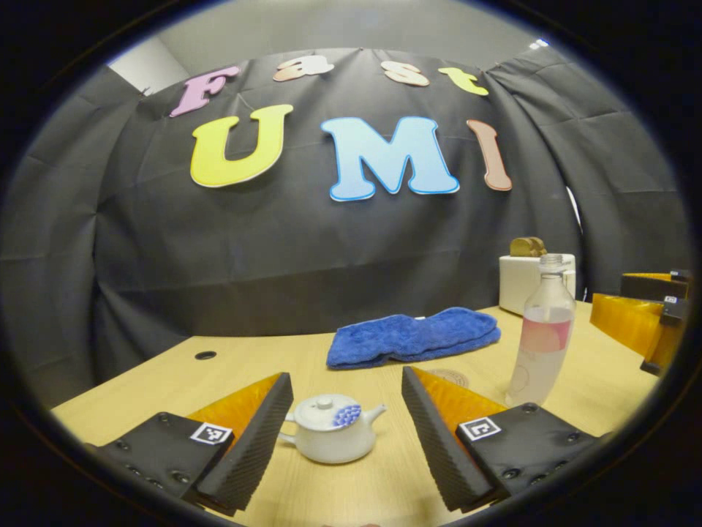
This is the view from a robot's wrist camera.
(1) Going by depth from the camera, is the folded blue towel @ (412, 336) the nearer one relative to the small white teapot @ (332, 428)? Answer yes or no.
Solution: No.
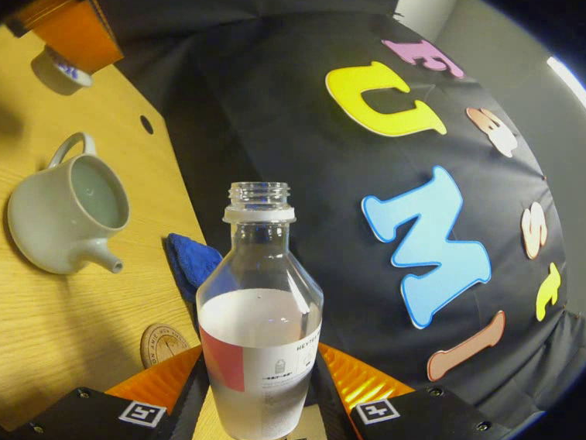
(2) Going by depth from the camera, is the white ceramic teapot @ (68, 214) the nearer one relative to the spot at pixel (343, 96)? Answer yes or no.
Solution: Yes.
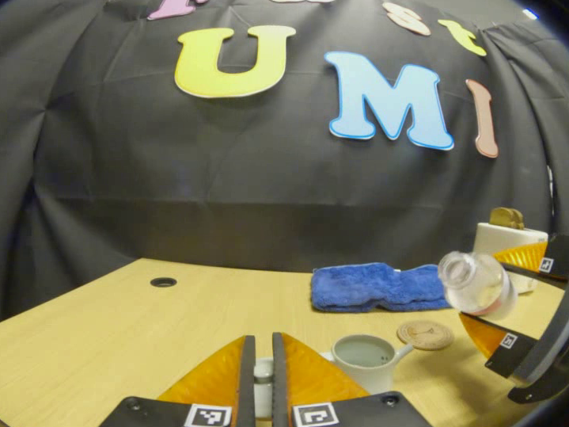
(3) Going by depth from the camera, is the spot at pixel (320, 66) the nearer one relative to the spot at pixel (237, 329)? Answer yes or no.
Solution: No.
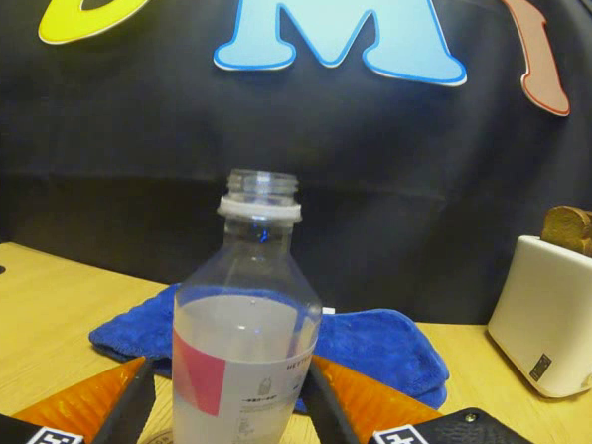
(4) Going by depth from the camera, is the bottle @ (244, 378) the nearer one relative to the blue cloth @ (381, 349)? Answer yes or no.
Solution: Yes.
